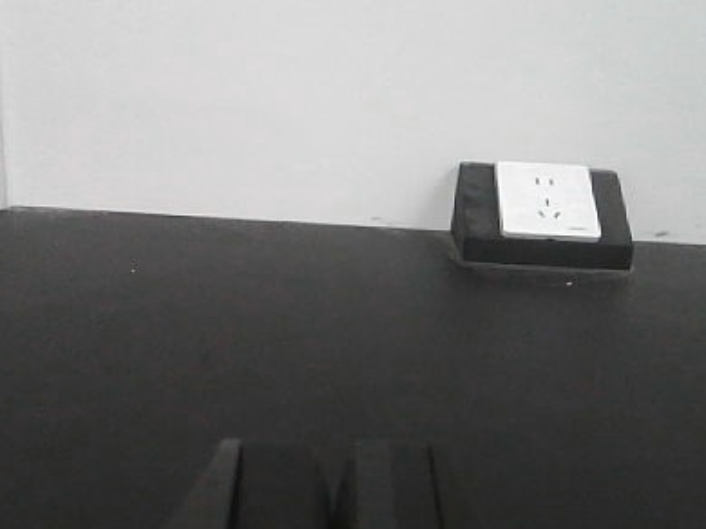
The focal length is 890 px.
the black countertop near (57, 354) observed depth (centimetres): 54
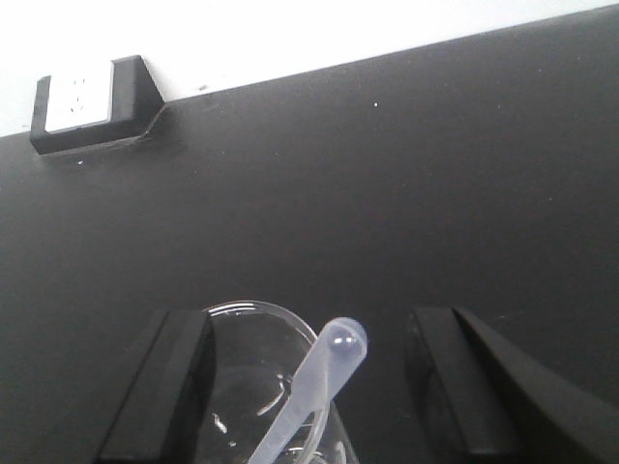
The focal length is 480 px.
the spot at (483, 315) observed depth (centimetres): 27
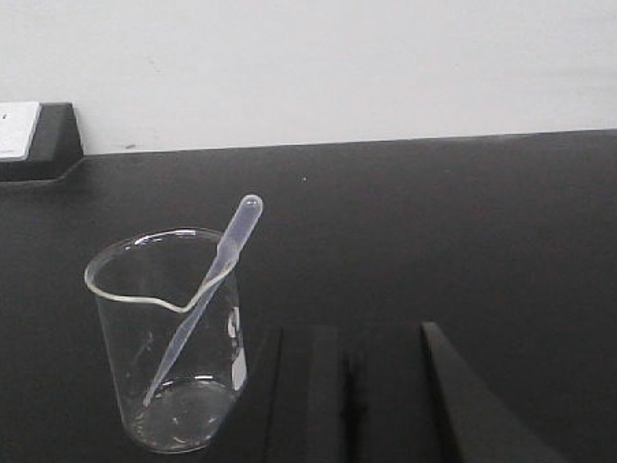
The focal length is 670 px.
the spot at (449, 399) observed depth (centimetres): 9
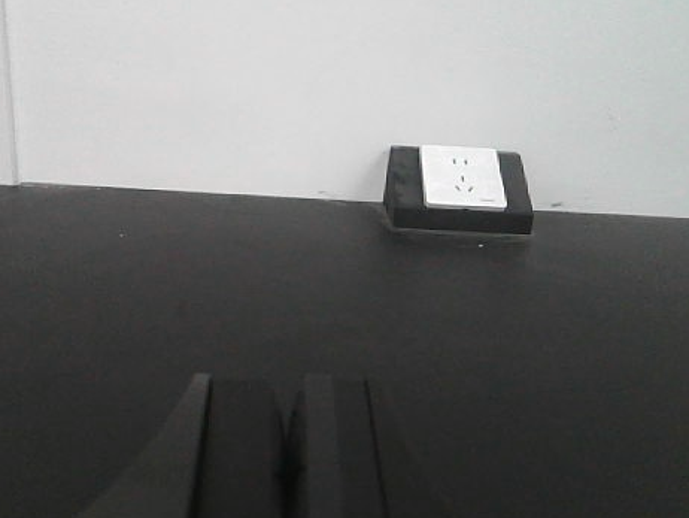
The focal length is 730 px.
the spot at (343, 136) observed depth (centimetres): 81
